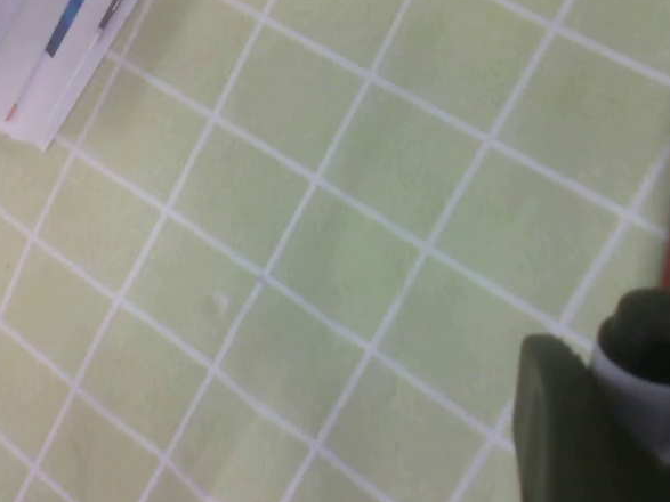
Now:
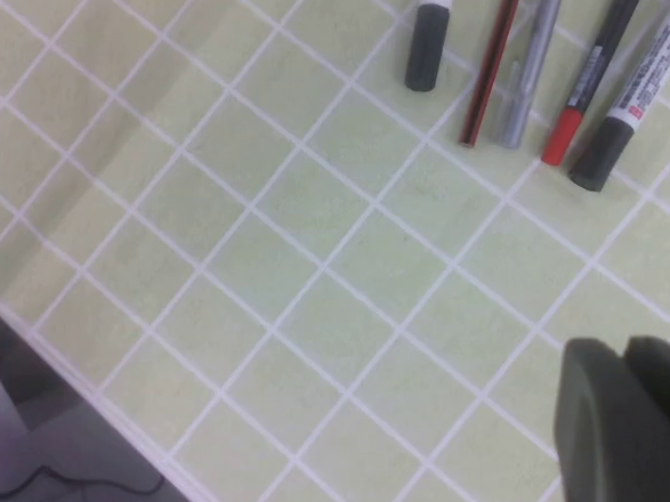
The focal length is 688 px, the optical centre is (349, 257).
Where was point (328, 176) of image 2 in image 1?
out of view
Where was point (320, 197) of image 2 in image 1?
out of view
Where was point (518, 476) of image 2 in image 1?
out of view
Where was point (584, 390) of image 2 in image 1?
on the gripper
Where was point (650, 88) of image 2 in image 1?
out of view
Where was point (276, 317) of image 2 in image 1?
out of view
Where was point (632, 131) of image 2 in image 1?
out of view
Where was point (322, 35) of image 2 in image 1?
[382, 458]
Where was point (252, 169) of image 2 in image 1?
out of view
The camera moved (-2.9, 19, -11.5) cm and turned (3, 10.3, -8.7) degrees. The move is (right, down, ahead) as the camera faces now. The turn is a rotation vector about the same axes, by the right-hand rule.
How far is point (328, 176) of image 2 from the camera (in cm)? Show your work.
In image 1: out of view, so can't triangulate
Depth by eye ≈ 33.5 cm
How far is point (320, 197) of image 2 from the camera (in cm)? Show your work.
In image 1: out of view, so can't triangulate
Depth by eye ≈ 33.5 cm
